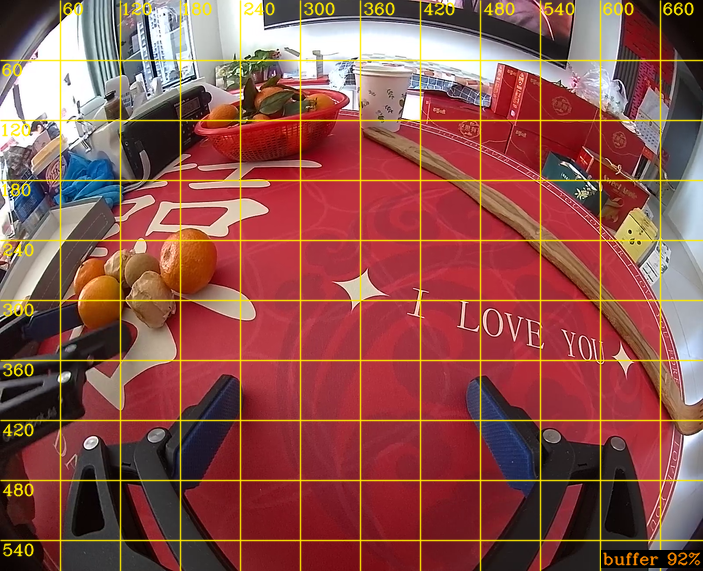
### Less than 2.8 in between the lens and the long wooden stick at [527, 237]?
No.

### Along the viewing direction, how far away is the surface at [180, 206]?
7.9 in.

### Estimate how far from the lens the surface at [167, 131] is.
9.3 in.

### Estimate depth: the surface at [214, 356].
4.8 in.

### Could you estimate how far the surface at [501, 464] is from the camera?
2.7 in.

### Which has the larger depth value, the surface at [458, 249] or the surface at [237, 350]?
The surface at [458, 249].

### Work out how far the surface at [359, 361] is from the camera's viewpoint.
4.8 in.

